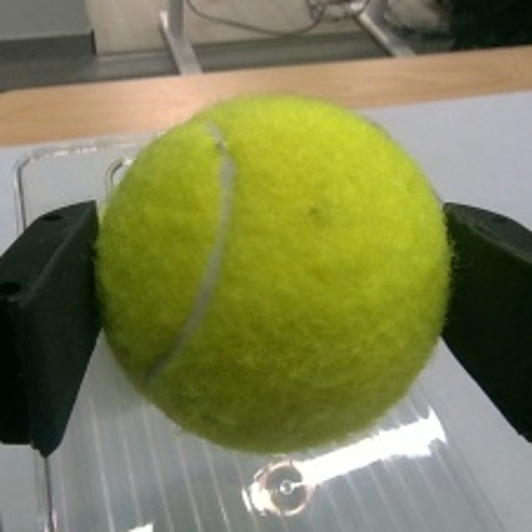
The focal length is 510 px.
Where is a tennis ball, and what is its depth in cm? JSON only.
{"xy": [274, 250], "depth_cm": 6.4}
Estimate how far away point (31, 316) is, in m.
0.073
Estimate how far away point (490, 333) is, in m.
0.089
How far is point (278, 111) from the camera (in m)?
0.073
